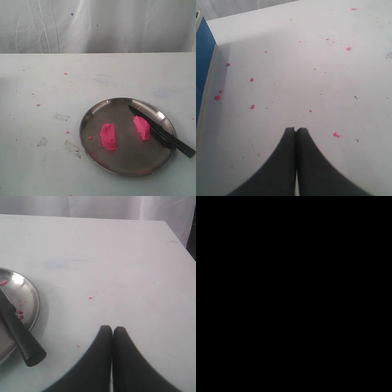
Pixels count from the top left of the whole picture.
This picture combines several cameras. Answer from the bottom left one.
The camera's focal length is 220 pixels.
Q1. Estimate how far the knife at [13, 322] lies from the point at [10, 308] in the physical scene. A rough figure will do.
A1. Around 4cm.

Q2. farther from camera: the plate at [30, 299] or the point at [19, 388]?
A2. The plate at [30, 299].

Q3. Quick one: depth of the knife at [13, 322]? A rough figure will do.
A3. Around 32cm.

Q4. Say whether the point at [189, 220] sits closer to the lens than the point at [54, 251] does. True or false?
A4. False.

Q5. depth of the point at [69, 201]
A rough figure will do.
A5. Around 72cm.

